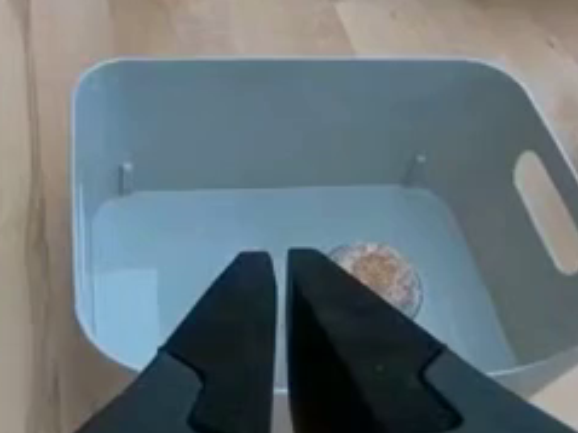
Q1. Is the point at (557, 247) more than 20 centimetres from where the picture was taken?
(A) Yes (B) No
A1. A

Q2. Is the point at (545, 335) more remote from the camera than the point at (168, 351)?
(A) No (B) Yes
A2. B

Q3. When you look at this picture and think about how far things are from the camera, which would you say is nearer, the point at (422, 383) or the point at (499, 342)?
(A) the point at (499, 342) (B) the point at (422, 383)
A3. B

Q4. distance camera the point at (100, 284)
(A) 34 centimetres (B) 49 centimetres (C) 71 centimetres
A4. A

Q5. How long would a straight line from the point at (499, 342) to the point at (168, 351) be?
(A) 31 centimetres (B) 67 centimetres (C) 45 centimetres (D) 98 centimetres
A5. A

